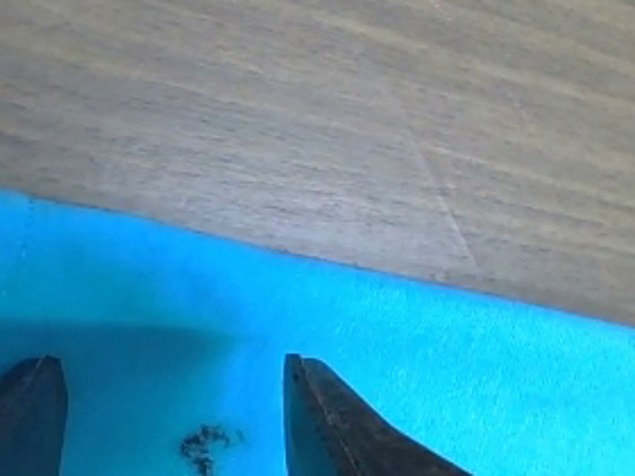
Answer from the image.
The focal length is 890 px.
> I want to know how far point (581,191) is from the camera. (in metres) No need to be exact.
Maybe 0.21 metres.
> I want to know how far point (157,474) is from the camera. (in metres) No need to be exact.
Maybe 0.16 metres.
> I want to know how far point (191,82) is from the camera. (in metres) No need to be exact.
Maybe 0.16 metres.
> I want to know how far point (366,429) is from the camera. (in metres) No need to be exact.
Maybe 0.11 metres.
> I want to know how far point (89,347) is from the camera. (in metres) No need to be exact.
Maybe 0.15 metres.
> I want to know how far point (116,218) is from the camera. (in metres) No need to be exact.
Maybe 0.15 metres.
